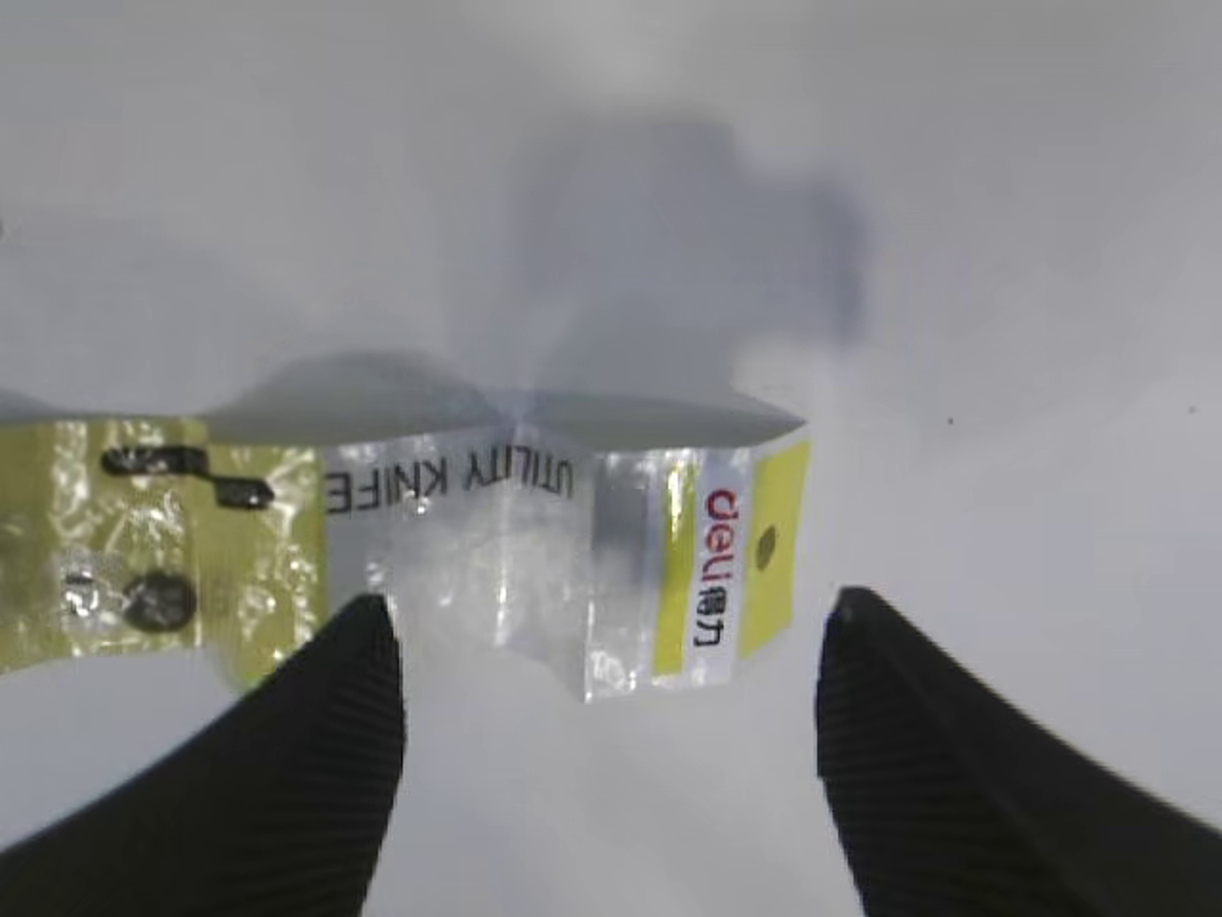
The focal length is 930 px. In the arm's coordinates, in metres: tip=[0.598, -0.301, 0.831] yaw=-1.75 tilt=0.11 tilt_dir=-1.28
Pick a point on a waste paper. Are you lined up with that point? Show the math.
Waste paper: pixel (459, 547)
Spot straight below the gripper: (590, 546)
Gap right in the image: about -0.020 m
Gap up in the image: about -0.006 m
Image right, in the arm's axes = (cos(yaw), sin(yaw)) = (cos(-1.75), sin(-1.75)) = (-0.178, -0.984)
Image up, in the arm's axes = (-sin(yaw), cos(yaw)) = (0.984, -0.178)
Move = gap right * image right + gap up * image up = -0.020 * (-0.178, -0.984) + (-0.006) * (0.984, -0.178) = (-0.002, 0.021) m
Target = tip + move = (0.598, -0.301) + (-0.002, 0.021) = (0.596, -0.280) m
Length of the move = sqrt((-0.002)^2 + 0.021^2) = 0.021 m
Lined up (within 0.02 m)? 0.021 >= 0.02, so no
